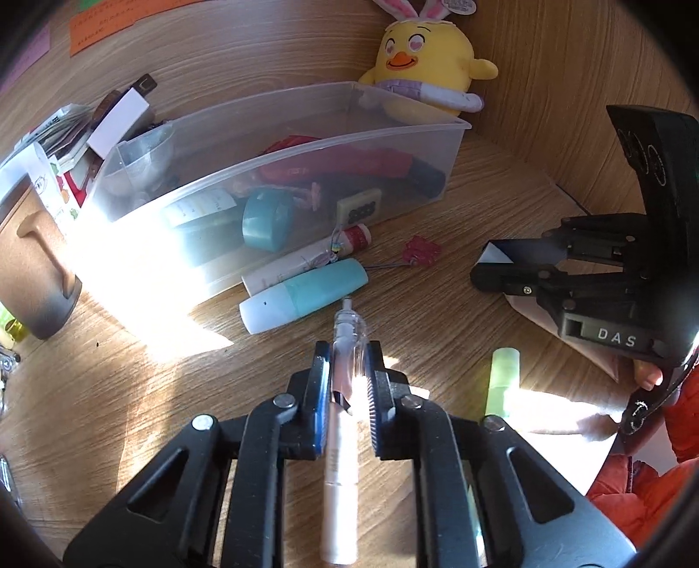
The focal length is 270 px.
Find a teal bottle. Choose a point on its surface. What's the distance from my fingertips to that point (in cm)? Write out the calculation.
Where the fingertips would meet: pixel (349, 352), depth ≈ 13.1 cm
Teal bottle: pixel (306, 295), depth ≈ 13.8 cm
Forward = object depth − fingertip depth = 13.8 − 13.1 = 0.7 cm
Right of the fingertips ≈ -2.2 cm
Down from the fingertips ≈ -2.8 cm
Distance = √(forward² + right² + down²) = √(0.7² + (-2.2)² + (-2.8)²) = 3.6 cm
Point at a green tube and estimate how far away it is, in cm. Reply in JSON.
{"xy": [503, 385], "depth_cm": 10.7}
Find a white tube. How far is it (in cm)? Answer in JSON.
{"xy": [306, 262], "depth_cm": 15.2}
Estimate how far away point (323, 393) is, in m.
0.085
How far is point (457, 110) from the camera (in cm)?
26.5
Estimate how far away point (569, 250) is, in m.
0.133
